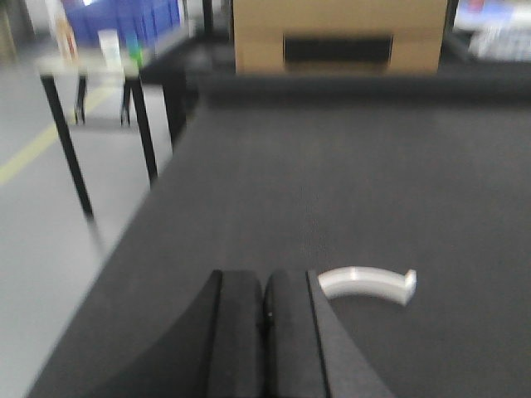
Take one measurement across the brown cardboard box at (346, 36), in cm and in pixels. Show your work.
Real span ~ 44.6 cm
Opposite edges: (235, 36), (441, 36)
Apparent span = 441 - 235 = 206 px
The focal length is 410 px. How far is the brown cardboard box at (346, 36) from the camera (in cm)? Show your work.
Distance = focal length * real span / apparent span = 410 * 44.6 / 206 = 88.8 cm
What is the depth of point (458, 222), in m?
0.56
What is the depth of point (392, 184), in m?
0.65
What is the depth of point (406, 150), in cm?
74.2
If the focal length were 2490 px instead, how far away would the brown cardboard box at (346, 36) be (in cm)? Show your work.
Distance = focal length * real span / apparent span = 2490 * 44.6 / 206 = 539.1 cm
